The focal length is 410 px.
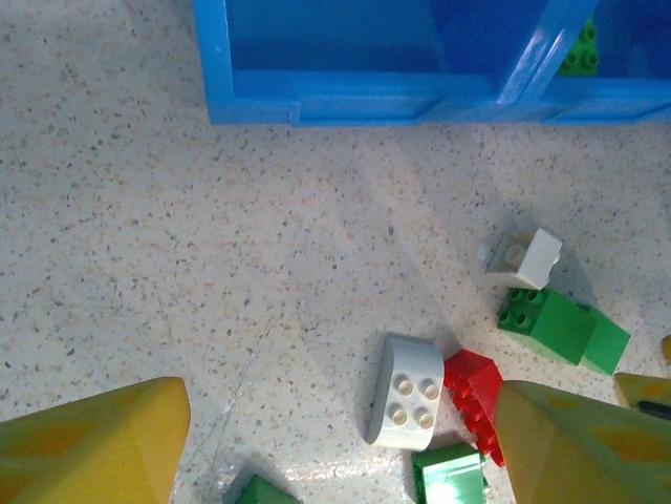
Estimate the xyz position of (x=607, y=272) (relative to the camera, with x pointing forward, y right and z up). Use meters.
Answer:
(0.284, 0.191, -0.015)

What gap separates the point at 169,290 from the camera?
22.0cm

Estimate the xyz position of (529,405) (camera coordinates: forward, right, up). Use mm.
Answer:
(77, 37, -29)

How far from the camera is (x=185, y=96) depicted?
225mm

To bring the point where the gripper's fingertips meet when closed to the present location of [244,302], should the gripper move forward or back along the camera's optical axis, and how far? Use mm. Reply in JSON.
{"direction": "forward", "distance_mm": 135}

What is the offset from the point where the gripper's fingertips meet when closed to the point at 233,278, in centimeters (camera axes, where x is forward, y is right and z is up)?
(13.4, -5.8, 1.9)

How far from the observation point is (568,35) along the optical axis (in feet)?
0.588

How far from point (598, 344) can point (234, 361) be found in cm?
22.9

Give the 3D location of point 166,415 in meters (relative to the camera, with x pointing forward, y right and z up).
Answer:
(0.083, -0.035, -0.033)

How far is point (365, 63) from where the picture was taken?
0.806 feet

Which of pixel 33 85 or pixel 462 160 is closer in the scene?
pixel 33 85

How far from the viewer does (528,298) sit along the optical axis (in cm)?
24.4

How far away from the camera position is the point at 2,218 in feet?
0.667

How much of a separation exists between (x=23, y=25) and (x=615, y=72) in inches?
14.46

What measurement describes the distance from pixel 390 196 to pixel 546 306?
0.111 m

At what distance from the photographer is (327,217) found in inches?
9.48

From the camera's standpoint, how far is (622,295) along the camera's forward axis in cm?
28.6

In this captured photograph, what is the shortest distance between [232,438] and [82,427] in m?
0.172

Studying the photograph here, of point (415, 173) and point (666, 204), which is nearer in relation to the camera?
point (415, 173)

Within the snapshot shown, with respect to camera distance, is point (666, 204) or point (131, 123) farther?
point (666, 204)

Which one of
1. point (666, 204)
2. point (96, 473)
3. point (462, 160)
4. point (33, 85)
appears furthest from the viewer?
point (666, 204)

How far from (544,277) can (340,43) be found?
0.183 m

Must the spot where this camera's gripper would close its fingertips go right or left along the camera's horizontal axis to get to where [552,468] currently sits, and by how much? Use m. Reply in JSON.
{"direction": "right", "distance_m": 0.036}

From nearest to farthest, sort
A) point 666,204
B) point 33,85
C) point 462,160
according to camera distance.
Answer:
1. point 33,85
2. point 462,160
3. point 666,204

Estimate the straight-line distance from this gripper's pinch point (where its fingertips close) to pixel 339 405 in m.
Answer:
0.156

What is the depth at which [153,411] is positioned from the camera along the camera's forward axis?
7.7cm

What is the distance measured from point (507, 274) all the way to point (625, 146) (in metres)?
0.148
